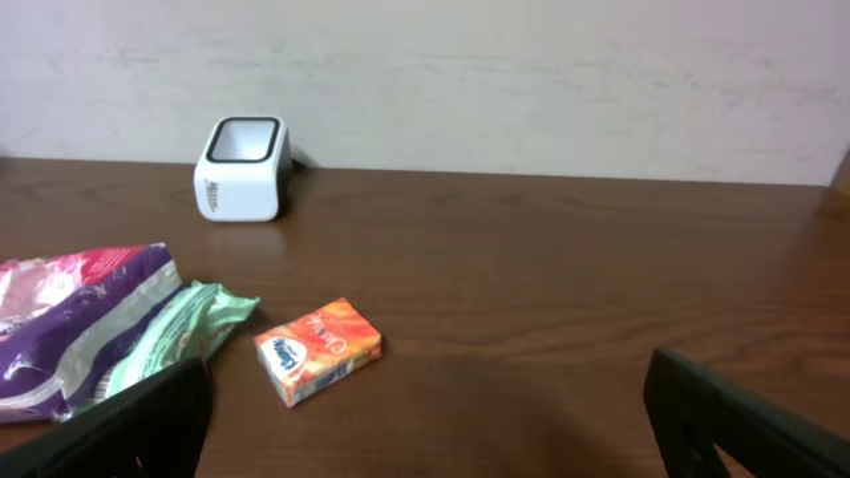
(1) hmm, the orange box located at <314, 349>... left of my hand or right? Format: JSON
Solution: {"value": "left"}
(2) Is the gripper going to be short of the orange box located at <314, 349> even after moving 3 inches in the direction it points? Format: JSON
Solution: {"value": true}
